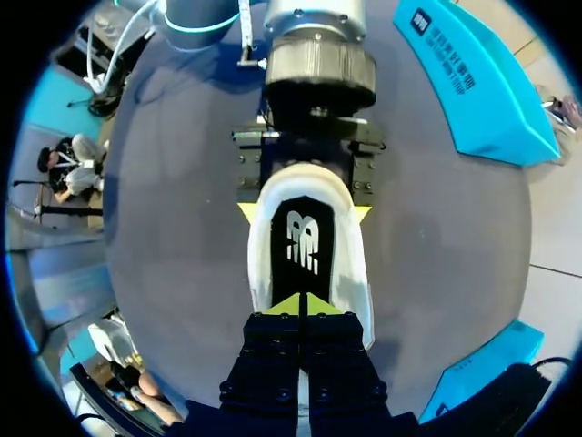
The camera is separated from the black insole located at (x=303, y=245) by 6.8 inches.
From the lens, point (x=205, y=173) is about 8.4 inches away.
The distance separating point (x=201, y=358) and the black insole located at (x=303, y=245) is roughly 10.3 inches.
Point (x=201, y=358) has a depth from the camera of 8.7 inches.
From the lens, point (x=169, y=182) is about 8.4 inches away.
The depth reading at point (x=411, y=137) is 8.4 inches.
